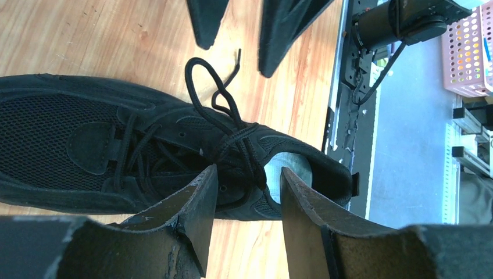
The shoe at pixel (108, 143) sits 83 mm from the gripper's fingertips.
